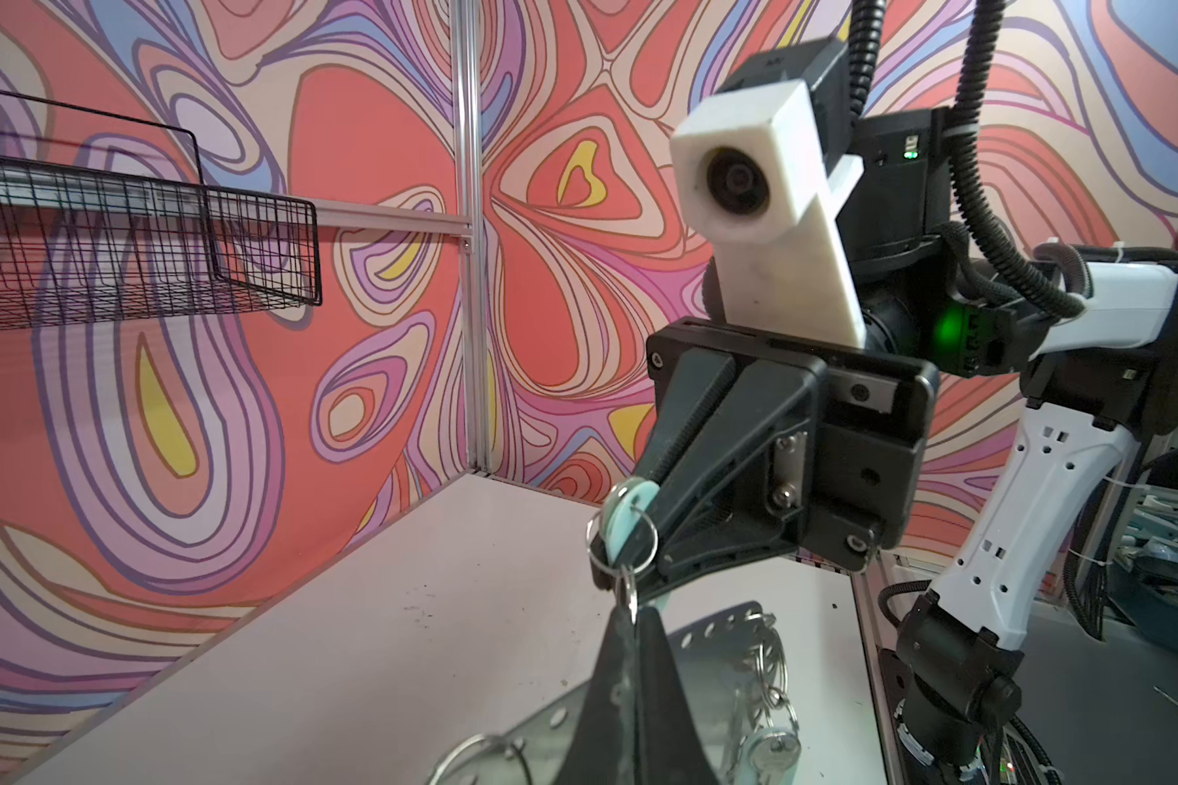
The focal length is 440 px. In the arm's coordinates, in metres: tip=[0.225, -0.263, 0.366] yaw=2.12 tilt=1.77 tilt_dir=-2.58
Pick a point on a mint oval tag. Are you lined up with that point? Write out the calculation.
Mint oval tag: at (627, 509)
Going straight down, the gripper lands: below the image
Offset right in the image ≈ -0.001 m
Offset up in the image ≈ 0.027 m
Image right, in the arm's axes = (cos(yaw), sin(yaw)) = (cos(2.12), sin(2.12)) = (-0.522, 0.853)
Image up, in the arm's axes = (-sin(yaw), cos(yaw)) = (-0.853, -0.522)
Move = offset right * image right + offset up * image up = -0.001 * (-0.522, 0.853) + 0.027 * (-0.853, -0.522) = (-0.023, -0.015) m
Goal = tip + move = (0.225, -0.263) + (-0.023, -0.015) = (0.202, -0.278) m
Distance to move = sqrt((-0.023)^2 + (-0.015)^2) = 0.027 m
Lined up (within 0.02 m)? 0.027 >= 0.02, so no
